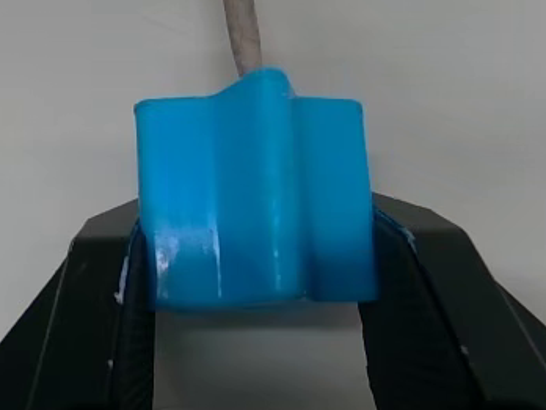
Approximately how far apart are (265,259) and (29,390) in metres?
0.031

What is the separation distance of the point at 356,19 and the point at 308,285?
0.056 metres

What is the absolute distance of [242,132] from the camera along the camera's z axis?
3.15 inches

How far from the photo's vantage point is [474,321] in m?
0.068

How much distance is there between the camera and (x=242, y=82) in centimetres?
8.1

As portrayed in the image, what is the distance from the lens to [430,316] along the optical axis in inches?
2.81

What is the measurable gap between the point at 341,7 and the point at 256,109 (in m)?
0.044

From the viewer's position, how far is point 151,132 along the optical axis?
0.083 meters

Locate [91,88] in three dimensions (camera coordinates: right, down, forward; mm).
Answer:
(-32, -20, 103)

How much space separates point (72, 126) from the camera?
3.98 inches

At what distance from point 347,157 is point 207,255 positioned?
24mm

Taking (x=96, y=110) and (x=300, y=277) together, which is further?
(x=96, y=110)

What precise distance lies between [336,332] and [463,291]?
31 mm

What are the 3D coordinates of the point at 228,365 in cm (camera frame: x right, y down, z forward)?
(-0.7, 2.4, 9.6)

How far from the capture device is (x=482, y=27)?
0.386 feet

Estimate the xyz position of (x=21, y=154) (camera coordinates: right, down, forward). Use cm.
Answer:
(-4.2, -0.8, 9.9)

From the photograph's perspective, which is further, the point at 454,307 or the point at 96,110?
the point at 96,110

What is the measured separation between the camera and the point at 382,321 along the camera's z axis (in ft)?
0.284

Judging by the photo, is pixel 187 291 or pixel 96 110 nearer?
pixel 187 291

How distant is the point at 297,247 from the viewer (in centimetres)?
7.7

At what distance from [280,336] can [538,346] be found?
0.133 feet
